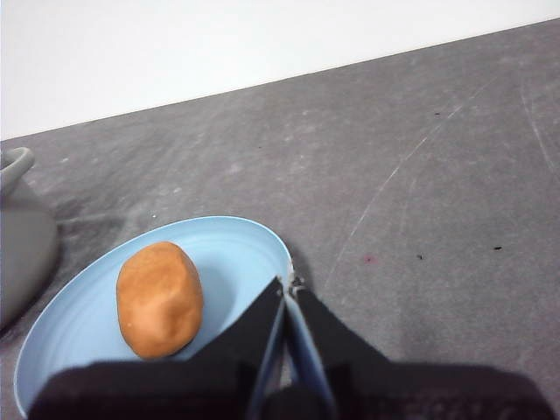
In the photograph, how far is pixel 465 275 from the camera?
0.268 meters

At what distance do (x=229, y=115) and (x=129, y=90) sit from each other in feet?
0.919

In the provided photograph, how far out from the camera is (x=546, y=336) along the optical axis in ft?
0.718

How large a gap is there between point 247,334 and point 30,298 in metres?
0.336

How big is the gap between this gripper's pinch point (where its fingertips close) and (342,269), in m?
0.173

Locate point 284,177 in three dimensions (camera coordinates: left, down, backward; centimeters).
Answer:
(0.2, -3.5, -44.1)

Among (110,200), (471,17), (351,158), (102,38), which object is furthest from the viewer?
(102,38)

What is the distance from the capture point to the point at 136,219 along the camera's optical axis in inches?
17.45

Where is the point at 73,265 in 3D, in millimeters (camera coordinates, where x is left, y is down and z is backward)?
(214, 57, -397)

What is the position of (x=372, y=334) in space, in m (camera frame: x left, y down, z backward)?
(-0.053, 0.079, -0.248)

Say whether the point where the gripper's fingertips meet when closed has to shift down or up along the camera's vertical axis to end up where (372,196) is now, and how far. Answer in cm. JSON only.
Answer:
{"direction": "up", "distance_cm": 3.7}

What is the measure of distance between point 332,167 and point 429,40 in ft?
1.327

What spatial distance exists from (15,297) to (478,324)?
34.8 centimetres

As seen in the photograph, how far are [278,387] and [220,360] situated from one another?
40 millimetres

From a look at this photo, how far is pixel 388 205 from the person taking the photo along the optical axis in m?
0.351

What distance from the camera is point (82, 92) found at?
0.813 metres

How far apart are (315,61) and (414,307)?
0.580m

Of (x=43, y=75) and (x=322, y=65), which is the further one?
(x=43, y=75)

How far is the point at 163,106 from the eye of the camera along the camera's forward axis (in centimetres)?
80.0

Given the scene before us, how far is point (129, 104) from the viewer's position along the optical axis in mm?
820

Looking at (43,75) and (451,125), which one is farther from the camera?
(43,75)

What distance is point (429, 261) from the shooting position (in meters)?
0.285

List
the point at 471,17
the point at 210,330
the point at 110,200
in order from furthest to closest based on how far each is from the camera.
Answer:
1. the point at 471,17
2. the point at 110,200
3. the point at 210,330

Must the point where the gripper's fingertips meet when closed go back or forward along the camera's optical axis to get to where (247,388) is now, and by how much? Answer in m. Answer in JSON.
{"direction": "back", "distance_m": 0.068}

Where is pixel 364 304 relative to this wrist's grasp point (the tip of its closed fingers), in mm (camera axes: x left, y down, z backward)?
(-53, 40, -134)

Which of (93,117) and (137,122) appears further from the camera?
(93,117)

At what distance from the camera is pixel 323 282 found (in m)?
0.295
